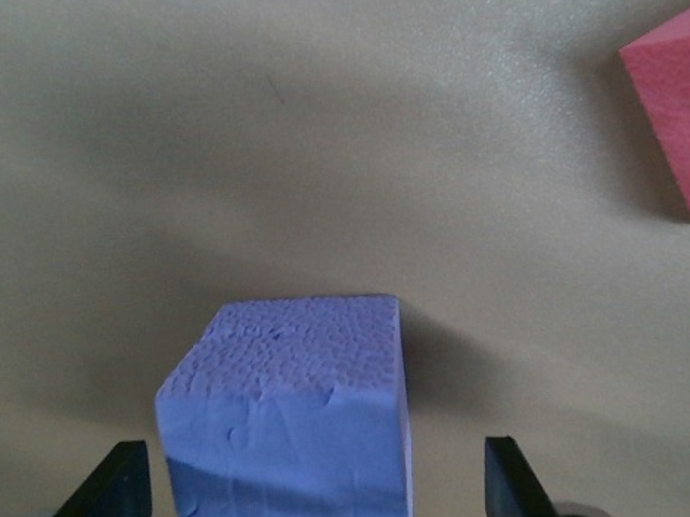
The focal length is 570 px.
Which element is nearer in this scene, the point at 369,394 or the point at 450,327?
the point at 369,394

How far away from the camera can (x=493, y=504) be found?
0.462 ft

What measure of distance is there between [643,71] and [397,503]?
0.125 meters

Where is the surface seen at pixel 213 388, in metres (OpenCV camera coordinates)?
(-0.030, 0.029, 0.130)

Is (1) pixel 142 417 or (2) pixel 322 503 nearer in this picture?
(2) pixel 322 503

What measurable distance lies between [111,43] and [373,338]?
0.116 meters

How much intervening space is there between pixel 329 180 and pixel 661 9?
0.104 meters

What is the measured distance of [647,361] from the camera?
0.180 metres

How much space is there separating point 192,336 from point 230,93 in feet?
0.265

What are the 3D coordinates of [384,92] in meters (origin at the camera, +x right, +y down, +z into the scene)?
(0.011, -0.048, 0.164)

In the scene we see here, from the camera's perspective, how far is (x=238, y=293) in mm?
187

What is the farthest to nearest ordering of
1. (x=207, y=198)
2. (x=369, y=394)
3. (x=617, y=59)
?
(x=207, y=198) → (x=617, y=59) → (x=369, y=394)

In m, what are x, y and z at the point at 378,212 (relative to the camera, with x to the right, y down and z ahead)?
(0.010, -0.014, 0.175)

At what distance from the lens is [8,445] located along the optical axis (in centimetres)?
21.3

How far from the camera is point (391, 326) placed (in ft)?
0.518

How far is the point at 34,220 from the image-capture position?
0.612ft

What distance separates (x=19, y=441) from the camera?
0.697 ft

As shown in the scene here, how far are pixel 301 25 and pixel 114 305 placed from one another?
0.109 m

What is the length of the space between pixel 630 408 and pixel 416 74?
128 mm

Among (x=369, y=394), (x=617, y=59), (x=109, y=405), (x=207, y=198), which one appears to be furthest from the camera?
(x=109, y=405)

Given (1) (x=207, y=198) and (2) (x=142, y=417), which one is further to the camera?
(2) (x=142, y=417)

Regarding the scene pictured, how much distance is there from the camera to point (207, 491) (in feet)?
0.431

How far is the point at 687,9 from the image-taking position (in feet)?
0.493
